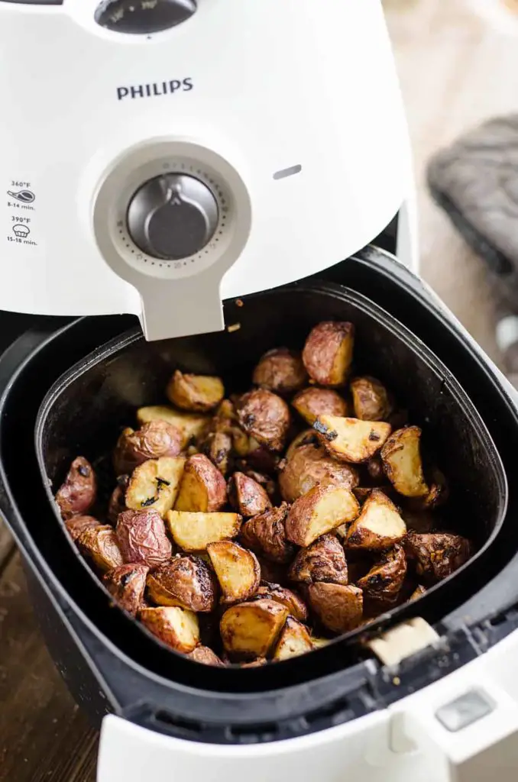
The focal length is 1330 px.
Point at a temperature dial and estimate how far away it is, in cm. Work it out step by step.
Position in the image: (172, 217)
Edges: (130, 234), (215, 198)
Span in the image = √((215 - 130)² + (234 - 198)²) = 92 px
Real span ≈ 3.9 cm
Depth = focal length × real span / span in the image = 1330 × 3.9 / 92 = 56.4 cm
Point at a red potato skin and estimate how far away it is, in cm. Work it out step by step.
Position in the image: (143, 538)
Edges: (124, 511), (161, 563)
Span in the image = √((161 - 124)² + (563 - 511)²) = 64 px
Real span ≈ 3.0 cm
Depth = focal length × real span / span in the image = 1330 × 3.0 / 64 = 62.3 cm
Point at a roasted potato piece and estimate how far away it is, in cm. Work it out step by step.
Position in the image: (313, 473)
Edges: (279, 476), (355, 468)
Span in the image = √((355 - 279)² + (476 - 468)²) = 76 px
Real span ≈ 3.7 cm
Depth = focal length × real span / span in the image = 1330 × 3.7 / 76 = 64.8 cm
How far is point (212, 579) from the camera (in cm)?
60.1
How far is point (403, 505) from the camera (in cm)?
64.2
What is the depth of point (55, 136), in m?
0.56
